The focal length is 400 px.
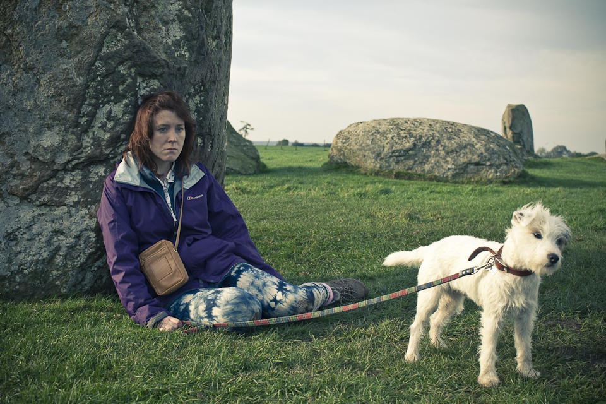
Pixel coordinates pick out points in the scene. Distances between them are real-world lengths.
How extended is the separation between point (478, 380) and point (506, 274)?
0.81 meters

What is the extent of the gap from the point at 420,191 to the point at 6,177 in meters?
9.89

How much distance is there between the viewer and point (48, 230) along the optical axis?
4.05m

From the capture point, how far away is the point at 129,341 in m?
3.20

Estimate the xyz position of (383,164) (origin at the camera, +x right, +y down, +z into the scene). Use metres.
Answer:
(2.91, -1.36, 14.53)

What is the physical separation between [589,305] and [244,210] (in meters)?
6.48

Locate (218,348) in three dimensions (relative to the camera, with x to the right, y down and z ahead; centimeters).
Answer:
(-67, 116, 319)

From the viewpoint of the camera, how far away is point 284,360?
3133mm

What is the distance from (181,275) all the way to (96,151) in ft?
5.42

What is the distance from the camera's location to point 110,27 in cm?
394

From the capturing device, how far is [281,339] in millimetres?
3482

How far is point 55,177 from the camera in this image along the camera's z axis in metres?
4.04

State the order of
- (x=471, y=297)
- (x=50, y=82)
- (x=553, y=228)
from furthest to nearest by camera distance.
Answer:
1. (x=50, y=82)
2. (x=471, y=297)
3. (x=553, y=228)

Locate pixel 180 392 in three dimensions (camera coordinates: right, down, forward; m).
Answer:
(-0.81, 1.27, 2.67)

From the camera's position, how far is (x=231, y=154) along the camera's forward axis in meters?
15.1

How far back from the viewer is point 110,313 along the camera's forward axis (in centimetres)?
384

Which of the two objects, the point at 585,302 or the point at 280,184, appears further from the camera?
the point at 280,184

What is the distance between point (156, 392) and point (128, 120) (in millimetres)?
2713

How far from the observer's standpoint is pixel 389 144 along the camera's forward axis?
1458cm

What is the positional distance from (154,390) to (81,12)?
3504mm

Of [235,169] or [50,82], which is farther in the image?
[235,169]

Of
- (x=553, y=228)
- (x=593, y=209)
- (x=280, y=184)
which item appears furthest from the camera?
(x=280, y=184)
